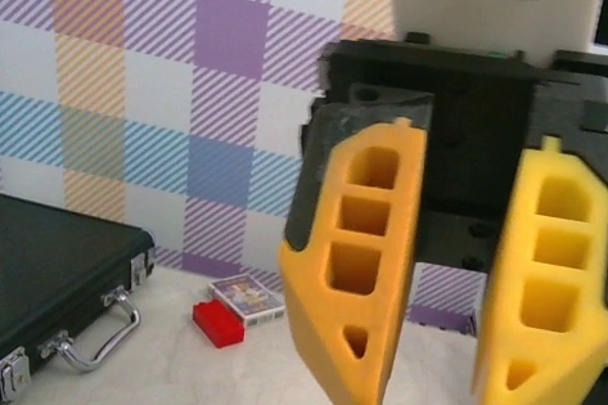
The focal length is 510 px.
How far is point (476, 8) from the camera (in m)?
0.117
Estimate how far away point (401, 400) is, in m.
0.538
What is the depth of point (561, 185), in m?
0.106
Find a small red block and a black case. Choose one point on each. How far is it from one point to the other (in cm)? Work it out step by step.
Small red block: pixel (224, 328), depth ≈ 55.1 cm
Black case: pixel (49, 261), depth ≈ 50.4 cm
Difference across the image ≈ 17.8 cm
Depth difference = 55.1 - 50.4 = 4.7 cm
Straight-line distance = sqrt(difference across the image^2 + depth difference^2) = sqrt(17.8^2 + 4.7^2) = 18.4 cm
